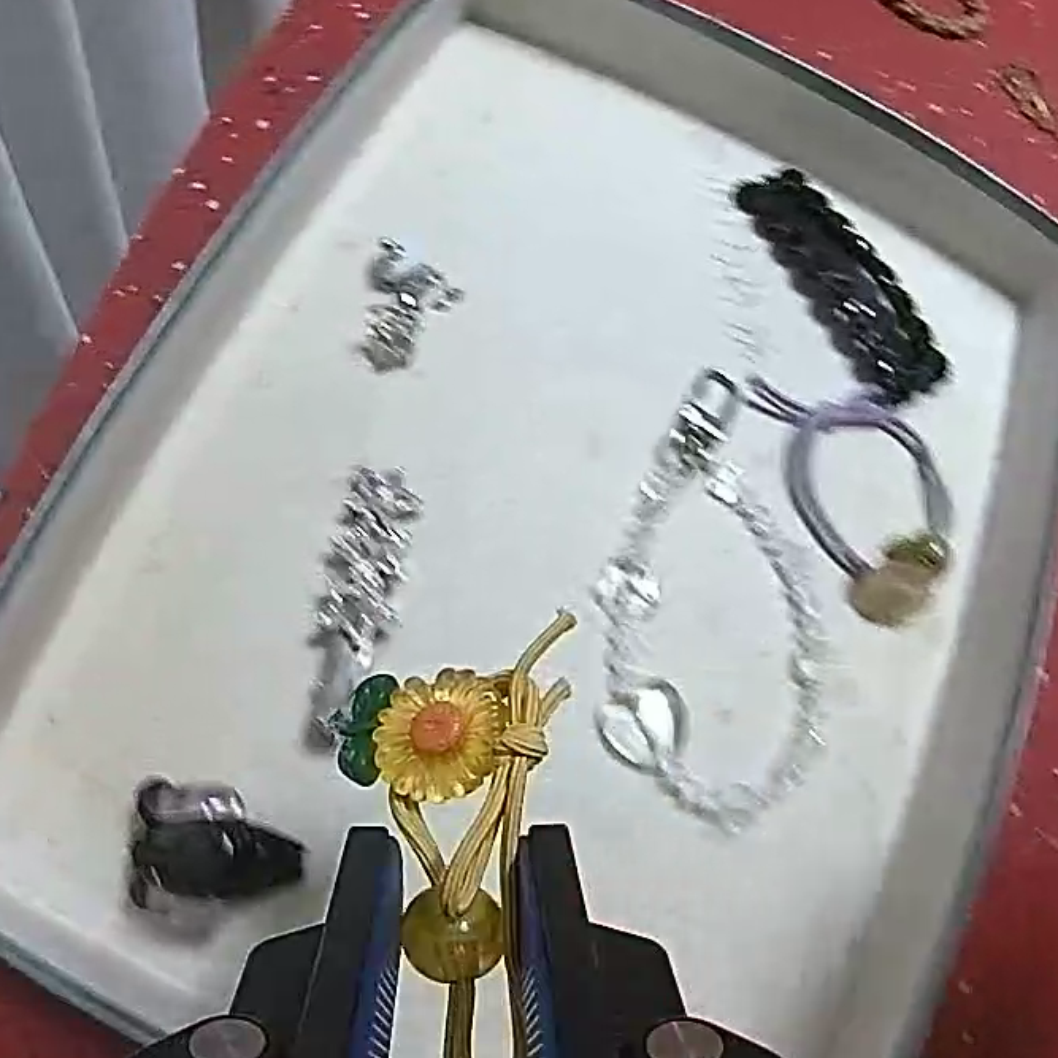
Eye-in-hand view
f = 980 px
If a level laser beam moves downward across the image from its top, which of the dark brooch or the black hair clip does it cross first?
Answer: the black hair clip
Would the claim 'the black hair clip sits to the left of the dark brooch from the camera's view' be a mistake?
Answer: yes
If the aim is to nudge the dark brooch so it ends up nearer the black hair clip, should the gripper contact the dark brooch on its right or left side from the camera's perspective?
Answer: left
